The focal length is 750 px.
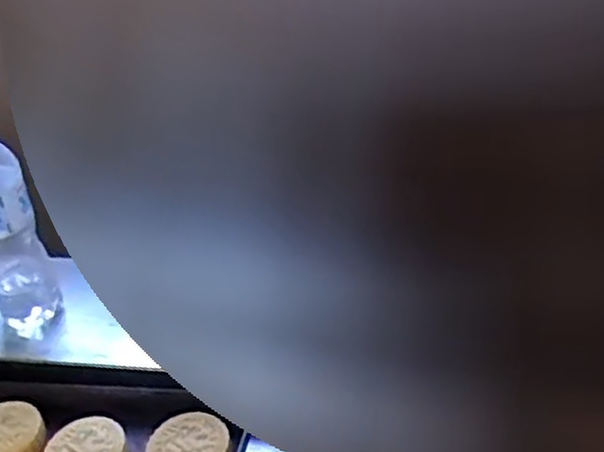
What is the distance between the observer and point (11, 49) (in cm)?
156.9

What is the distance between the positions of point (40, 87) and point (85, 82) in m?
0.12

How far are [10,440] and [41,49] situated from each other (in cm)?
106.2

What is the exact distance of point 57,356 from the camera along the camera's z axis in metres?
0.75

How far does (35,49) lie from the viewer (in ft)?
5.10

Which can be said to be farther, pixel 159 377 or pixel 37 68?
pixel 37 68

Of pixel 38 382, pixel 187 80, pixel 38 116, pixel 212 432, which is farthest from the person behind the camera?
pixel 38 116

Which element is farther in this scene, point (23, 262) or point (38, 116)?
point (38, 116)

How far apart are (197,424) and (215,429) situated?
17mm

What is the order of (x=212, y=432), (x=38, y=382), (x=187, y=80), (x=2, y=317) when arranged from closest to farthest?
(x=212, y=432) → (x=38, y=382) → (x=2, y=317) → (x=187, y=80)

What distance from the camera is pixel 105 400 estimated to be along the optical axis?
0.72 metres

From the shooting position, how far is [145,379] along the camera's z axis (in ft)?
2.39

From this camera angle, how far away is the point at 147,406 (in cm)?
70.5

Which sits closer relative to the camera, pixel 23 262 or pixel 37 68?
pixel 23 262

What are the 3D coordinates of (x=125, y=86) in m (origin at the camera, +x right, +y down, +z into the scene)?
(-0.375, -0.296, 1.601)

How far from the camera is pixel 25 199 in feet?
2.43

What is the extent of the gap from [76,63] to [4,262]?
88.2 cm

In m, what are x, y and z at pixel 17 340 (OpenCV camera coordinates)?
(-0.298, 0.120, 0.792)

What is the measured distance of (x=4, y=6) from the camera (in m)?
1.49

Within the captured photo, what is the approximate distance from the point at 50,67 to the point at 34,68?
36mm

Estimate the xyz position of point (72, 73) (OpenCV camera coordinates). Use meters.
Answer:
(-0.481, -0.320, 1.587)

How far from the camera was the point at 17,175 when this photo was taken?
2.404ft

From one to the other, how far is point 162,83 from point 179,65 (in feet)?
0.31
